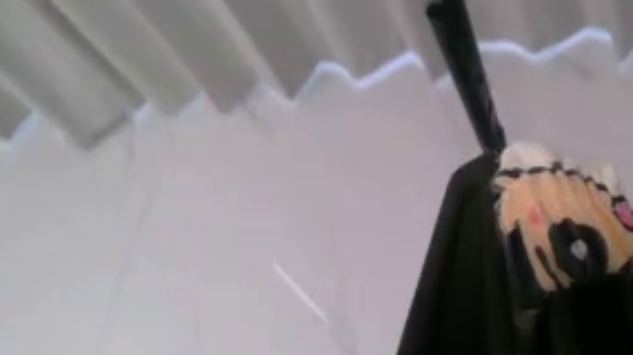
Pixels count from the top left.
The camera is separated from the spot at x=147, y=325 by 5.2 feet.
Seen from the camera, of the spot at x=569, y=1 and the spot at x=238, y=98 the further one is the spot at x=238, y=98.
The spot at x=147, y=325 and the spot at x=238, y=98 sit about 1.9 feet from each other.
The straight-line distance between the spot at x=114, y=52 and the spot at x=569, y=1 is 3.4 feet.
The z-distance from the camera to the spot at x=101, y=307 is 5.5 feet.
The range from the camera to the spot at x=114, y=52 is 5.8 feet.
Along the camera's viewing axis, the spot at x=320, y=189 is 5.3 feet out.
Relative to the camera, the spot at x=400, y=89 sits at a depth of 5.5 feet.
